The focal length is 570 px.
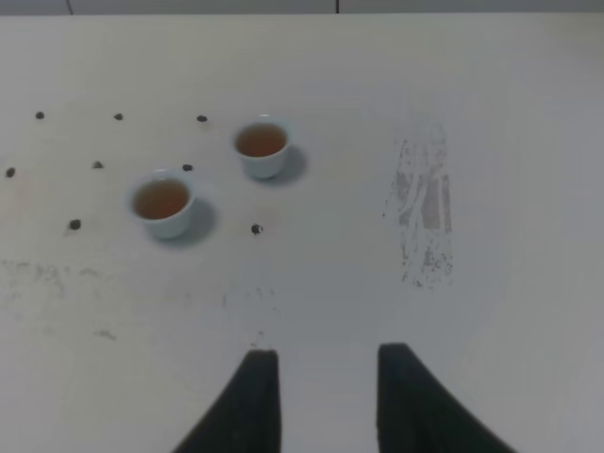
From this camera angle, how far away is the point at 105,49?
2.202 ft

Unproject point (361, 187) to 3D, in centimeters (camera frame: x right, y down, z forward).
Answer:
(5.5, -3.8, 50.3)

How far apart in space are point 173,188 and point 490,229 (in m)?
0.26

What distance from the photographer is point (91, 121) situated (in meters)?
0.59

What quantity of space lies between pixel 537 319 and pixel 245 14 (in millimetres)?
500

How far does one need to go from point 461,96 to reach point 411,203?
156mm

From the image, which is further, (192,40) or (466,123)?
(192,40)

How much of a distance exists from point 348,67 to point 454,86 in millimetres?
114

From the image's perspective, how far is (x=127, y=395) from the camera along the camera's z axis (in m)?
0.39

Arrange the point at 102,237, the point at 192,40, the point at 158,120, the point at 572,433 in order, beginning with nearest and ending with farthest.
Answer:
the point at 572,433 < the point at 102,237 < the point at 158,120 < the point at 192,40

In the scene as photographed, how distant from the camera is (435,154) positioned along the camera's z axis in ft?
1.72

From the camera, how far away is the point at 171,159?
1.773 ft

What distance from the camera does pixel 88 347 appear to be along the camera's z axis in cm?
41.6

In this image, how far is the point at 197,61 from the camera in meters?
0.64

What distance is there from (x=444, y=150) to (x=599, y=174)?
13.2 cm

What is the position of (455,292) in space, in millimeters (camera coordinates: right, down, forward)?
(116, 46, 428)

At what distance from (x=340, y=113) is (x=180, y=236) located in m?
0.21

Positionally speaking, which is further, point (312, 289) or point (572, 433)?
point (312, 289)

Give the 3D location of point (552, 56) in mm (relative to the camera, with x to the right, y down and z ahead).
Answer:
(268, -185, 611)

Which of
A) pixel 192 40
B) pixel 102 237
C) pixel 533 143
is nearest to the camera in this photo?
pixel 102 237

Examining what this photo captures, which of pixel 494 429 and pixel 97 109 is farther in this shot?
pixel 97 109

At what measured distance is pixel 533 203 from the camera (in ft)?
1.57

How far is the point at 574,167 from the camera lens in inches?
19.85
